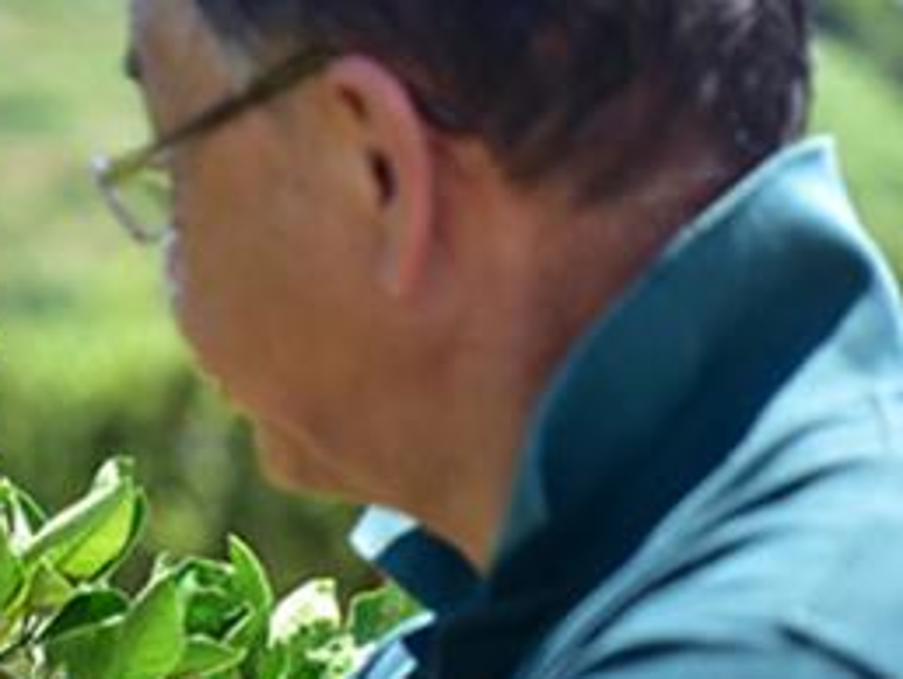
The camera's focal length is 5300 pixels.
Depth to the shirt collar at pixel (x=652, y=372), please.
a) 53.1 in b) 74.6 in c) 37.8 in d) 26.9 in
b
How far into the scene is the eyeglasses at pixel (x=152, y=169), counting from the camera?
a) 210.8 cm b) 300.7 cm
a
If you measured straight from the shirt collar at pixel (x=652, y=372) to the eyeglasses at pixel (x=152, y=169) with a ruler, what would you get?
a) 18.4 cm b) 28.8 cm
b
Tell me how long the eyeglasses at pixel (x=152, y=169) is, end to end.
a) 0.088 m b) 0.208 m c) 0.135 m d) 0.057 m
c
